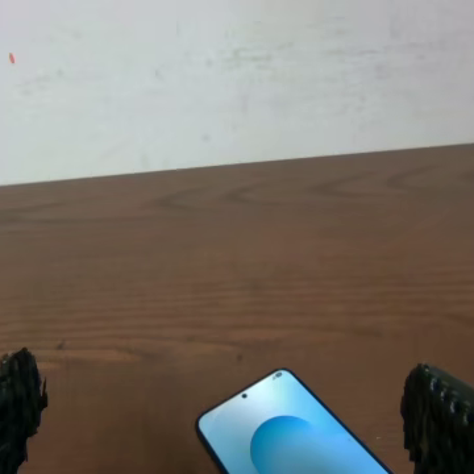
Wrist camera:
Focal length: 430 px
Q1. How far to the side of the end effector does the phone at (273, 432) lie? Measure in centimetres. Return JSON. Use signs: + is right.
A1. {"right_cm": 3.1}

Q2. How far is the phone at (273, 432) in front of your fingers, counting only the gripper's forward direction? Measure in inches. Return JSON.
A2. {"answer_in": 4.1}

